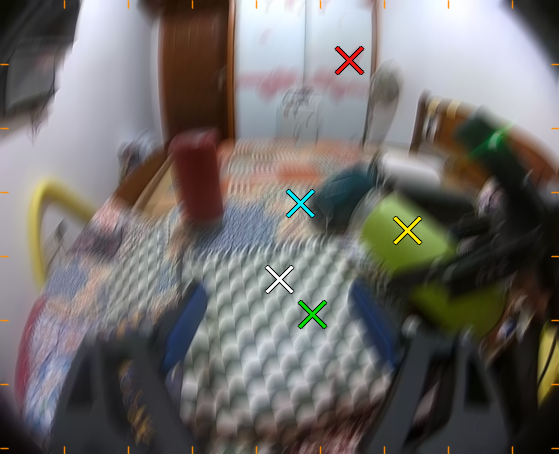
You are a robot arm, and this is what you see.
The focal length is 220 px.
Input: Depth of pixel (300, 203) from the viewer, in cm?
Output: 34.1 cm
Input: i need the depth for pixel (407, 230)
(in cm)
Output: 16.2 cm
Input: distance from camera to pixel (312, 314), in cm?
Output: 17.6 cm
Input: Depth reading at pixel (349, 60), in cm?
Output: 164.3 cm
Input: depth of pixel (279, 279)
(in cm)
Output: 21.1 cm
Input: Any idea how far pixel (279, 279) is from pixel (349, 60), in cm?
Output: 237.4 cm
